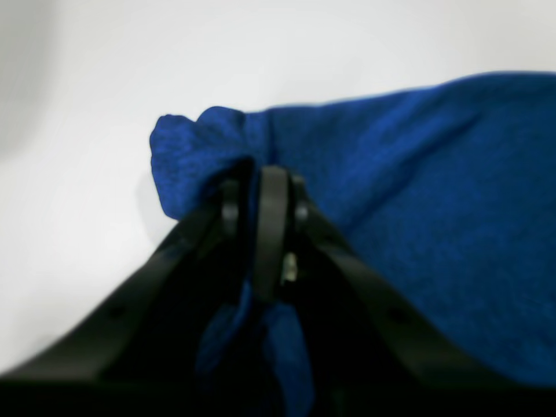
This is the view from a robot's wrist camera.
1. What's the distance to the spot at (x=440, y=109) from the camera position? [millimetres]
148 millimetres
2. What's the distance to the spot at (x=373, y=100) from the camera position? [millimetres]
147 millimetres
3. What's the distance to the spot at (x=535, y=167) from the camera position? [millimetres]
151 millimetres
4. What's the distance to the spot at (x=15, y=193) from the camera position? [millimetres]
123 millimetres
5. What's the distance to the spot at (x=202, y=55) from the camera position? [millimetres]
152 millimetres
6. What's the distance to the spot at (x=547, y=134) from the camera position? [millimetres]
155 millimetres
